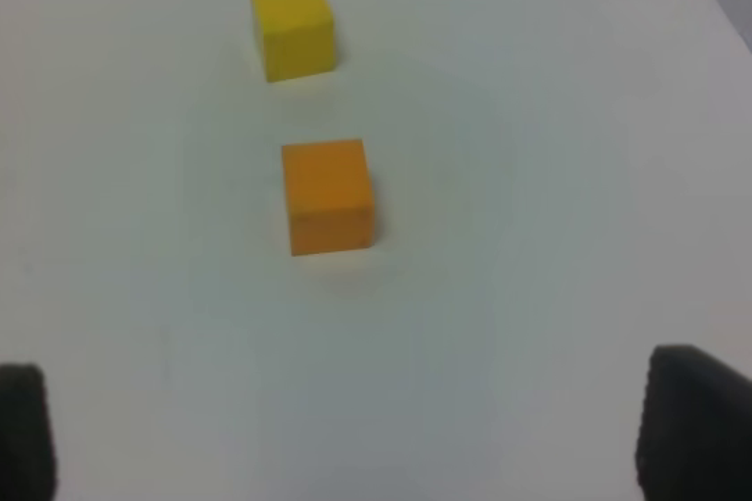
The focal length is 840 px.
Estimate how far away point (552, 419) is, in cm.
36.4
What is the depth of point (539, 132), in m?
0.47
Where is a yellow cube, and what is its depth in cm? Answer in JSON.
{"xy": [290, 9], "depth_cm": 46.8}
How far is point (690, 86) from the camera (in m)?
0.49
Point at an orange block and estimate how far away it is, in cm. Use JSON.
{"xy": [330, 207], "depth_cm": 38.8}
